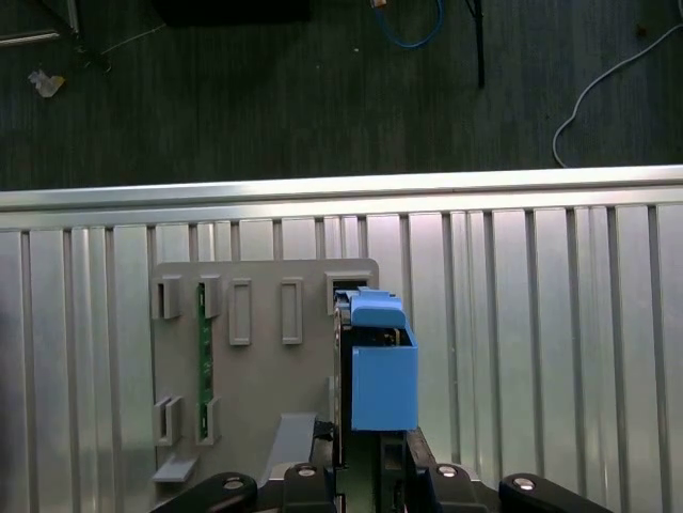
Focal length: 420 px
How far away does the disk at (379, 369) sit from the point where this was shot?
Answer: 12.2 centimeters
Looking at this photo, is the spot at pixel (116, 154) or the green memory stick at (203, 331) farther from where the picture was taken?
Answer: the spot at pixel (116, 154)
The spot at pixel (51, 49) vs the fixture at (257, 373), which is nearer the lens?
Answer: the fixture at (257, 373)
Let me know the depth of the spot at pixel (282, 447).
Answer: 31.2 centimeters
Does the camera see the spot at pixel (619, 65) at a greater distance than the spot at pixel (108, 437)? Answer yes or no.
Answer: yes
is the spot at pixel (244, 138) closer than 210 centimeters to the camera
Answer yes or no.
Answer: yes
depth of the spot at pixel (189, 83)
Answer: 121.3 centimeters
